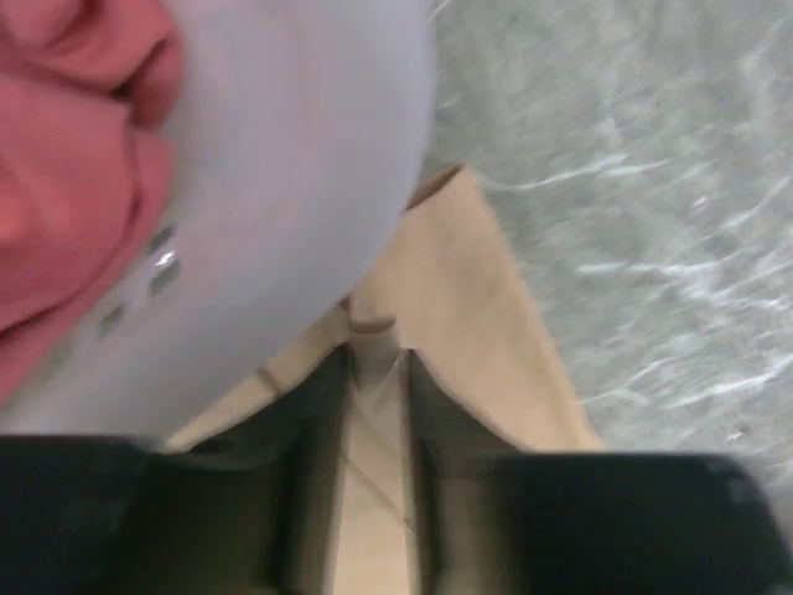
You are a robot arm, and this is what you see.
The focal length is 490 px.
Determine how far the end effector tips are from the beige cloth at (x=444, y=294). Answer in cm. Tell me briefly.
=> 5.5 centimeters, roughly.
